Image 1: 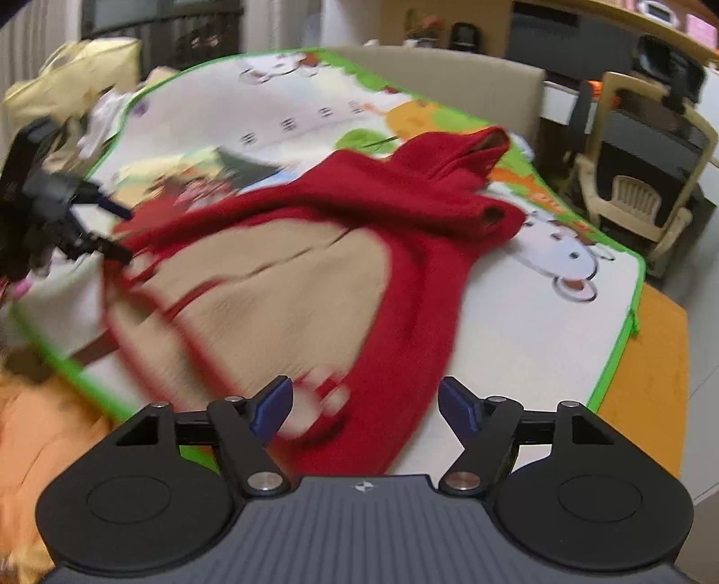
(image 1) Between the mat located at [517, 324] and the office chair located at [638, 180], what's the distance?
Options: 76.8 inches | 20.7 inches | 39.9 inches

39.9 inches

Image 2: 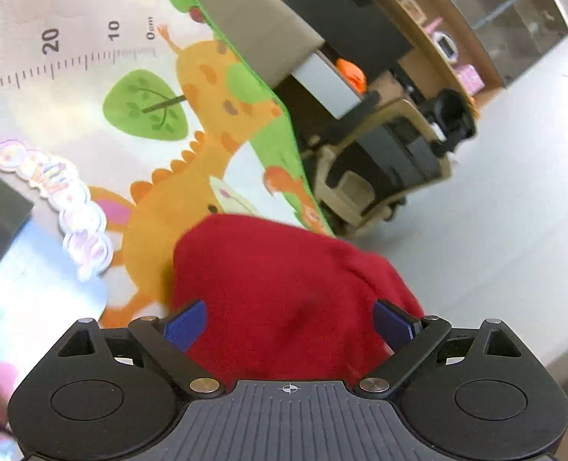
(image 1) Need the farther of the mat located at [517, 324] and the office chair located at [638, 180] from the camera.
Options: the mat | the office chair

the office chair

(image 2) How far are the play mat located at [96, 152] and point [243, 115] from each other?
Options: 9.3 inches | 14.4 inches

14.4 inches

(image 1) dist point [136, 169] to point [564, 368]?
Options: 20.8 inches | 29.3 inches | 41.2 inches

29.3 inches

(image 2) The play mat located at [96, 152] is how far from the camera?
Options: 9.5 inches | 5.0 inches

9.5 inches

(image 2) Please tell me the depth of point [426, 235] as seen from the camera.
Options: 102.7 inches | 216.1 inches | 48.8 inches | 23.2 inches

48.8 inches

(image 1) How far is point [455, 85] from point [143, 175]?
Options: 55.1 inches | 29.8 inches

55.1 inches

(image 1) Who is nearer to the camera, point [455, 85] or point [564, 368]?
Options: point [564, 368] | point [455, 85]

point [564, 368]

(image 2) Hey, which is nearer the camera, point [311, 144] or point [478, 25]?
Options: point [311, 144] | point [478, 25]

point [311, 144]

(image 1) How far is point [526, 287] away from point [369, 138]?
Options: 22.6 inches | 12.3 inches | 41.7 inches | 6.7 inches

22.6 inches

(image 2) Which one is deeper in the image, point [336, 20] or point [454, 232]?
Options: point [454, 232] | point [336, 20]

point [336, 20]

